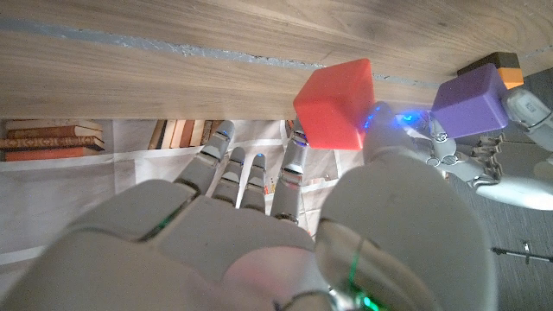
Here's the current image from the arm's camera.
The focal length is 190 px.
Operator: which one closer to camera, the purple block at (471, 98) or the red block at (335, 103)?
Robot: red block
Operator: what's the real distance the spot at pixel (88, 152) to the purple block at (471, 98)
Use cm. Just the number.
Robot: 60.1
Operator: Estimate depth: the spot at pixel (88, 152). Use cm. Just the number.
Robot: 39.6
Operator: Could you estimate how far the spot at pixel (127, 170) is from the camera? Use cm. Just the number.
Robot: 41.5
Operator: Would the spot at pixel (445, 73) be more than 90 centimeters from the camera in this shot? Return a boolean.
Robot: False
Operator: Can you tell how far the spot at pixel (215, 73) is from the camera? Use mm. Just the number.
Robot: 309
